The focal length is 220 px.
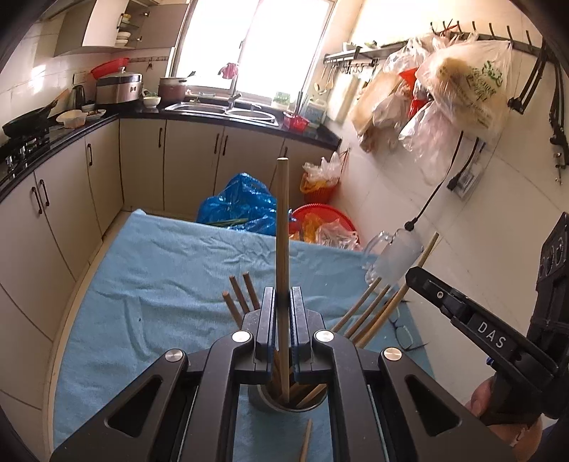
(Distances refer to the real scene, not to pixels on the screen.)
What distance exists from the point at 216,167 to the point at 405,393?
1.403 m

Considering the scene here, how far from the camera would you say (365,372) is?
64 millimetres

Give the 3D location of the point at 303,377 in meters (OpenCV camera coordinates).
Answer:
(0.007, 0.051, 0.067)

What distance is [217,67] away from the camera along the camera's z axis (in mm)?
1317

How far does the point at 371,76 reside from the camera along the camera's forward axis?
88.2cm

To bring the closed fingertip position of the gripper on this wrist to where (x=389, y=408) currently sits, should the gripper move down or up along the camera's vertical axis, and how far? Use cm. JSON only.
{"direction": "down", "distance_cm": 2.0}

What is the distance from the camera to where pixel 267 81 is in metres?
1.455

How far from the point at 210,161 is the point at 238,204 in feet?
1.981

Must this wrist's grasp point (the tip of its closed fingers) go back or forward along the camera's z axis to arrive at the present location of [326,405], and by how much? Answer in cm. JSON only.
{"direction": "forward", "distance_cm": 13.0}

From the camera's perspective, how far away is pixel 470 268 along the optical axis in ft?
1.363

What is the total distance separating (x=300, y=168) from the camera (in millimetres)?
1355

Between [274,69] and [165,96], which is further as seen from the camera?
[274,69]

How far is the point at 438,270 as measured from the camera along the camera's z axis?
524mm

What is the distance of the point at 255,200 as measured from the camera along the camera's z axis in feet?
2.605

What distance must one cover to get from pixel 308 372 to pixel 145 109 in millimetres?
1547

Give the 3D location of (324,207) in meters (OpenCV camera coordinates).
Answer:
(0.183, -0.131, 0.942)

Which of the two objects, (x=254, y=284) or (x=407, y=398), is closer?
(x=407, y=398)

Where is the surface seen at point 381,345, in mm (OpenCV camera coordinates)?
(200, 221, 374)

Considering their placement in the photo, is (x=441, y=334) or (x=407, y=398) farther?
(x=441, y=334)

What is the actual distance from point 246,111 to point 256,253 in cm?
128.9

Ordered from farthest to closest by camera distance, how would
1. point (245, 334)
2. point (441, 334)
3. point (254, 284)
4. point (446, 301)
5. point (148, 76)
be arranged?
point (148, 76)
point (441, 334)
point (254, 284)
point (446, 301)
point (245, 334)

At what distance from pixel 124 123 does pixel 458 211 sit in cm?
169.5

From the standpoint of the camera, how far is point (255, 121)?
119.7 cm

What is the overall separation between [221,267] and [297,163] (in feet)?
3.533

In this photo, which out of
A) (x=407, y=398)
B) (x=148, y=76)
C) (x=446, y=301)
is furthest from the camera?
(x=148, y=76)

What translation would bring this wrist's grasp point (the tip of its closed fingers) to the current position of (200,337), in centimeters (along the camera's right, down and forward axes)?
(-12.7, 12.1, 16.4)

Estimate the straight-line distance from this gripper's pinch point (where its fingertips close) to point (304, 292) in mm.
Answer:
313
